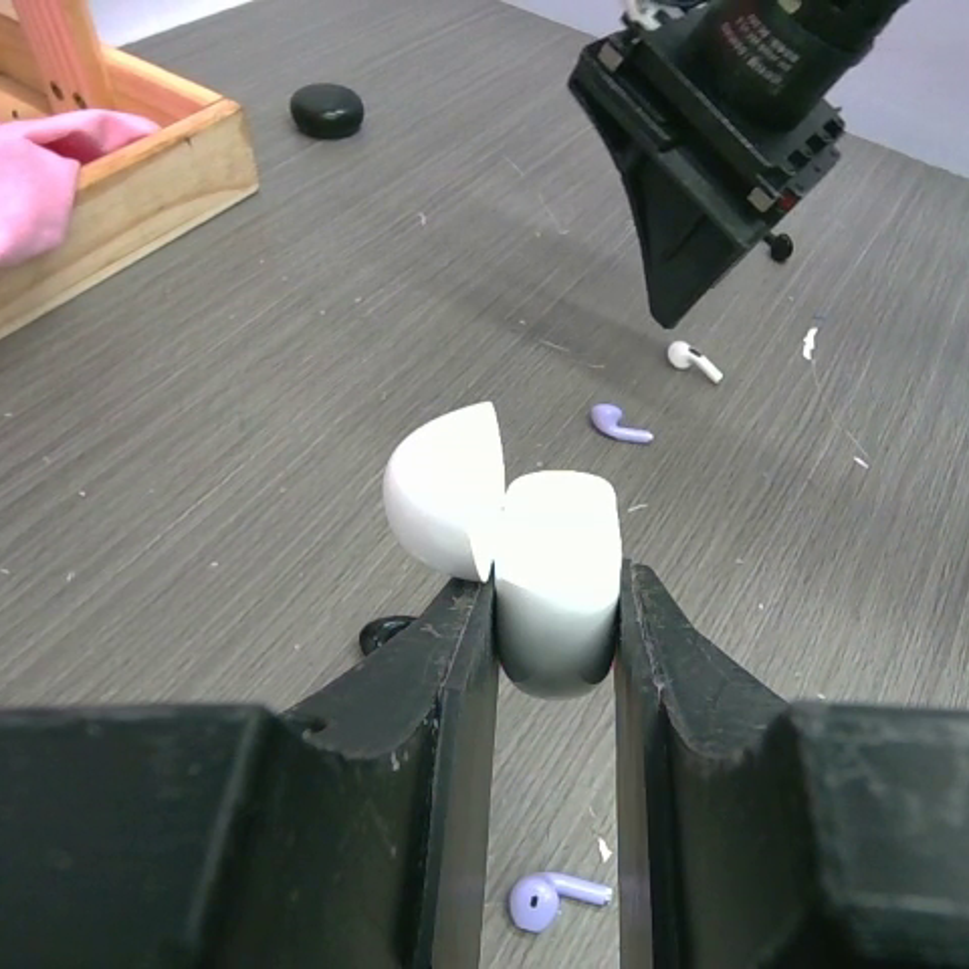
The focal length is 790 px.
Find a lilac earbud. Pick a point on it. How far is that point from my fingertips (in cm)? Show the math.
Where the fingertips would meet: pixel (550, 579), depth ≈ 14.9 cm
Lilac earbud: pixel (535, 897), depth ≈ 24.9 cm
Ahead = object depth − fingertip depth = 24.9 − 14.9 = 10.0 cm
Right of the fingertips ≈ -0.6 cm
Down from the fingertips ≈ 11.3 cm
Straight-line distance = √(ahead² + right² + down²) = √(10.0² + (-0.6)² + 11.3²) = 15.1 cm
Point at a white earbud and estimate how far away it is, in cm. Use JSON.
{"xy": [685, 354], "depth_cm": 42.9}
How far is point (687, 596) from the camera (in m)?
0.337
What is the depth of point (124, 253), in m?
0.421
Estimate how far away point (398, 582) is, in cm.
32.5
